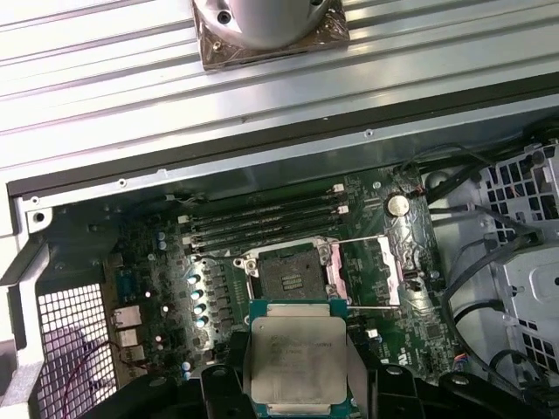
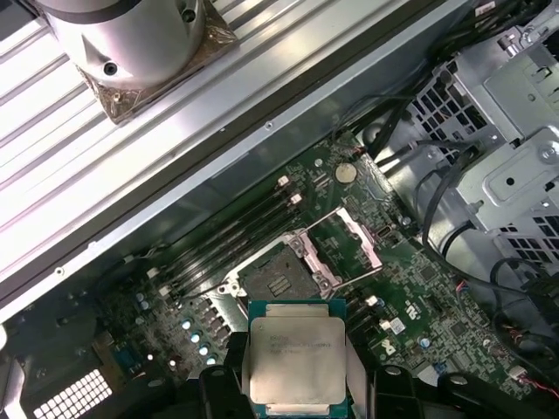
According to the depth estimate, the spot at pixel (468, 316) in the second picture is 0.317 m from the camera.
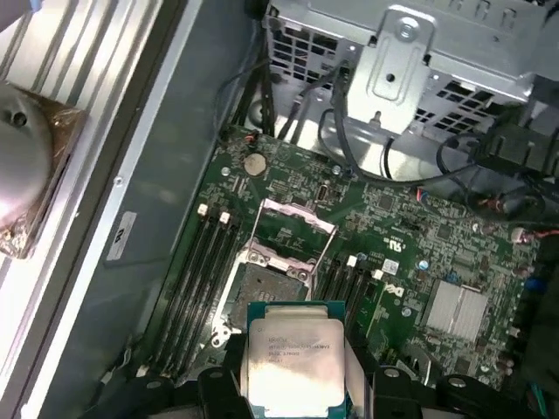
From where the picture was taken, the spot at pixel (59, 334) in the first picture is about 0.236 m away.
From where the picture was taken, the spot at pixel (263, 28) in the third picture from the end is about 0.333 m away.
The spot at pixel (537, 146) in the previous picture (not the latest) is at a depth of 0.251 m.
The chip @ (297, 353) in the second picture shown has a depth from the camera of 0.153 m.
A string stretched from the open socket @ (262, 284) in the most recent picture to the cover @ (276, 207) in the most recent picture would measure 0.079 m.
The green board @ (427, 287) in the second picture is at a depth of 0.326 m.
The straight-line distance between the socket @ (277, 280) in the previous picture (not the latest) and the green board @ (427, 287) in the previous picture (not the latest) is 0.141 m.
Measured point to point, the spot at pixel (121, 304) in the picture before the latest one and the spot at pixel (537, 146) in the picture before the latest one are 0.375 m apart.
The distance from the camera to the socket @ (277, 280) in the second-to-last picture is 0.326 m.
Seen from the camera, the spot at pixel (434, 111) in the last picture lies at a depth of 0.295 m.
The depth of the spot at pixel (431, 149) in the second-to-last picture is 0.346 m.
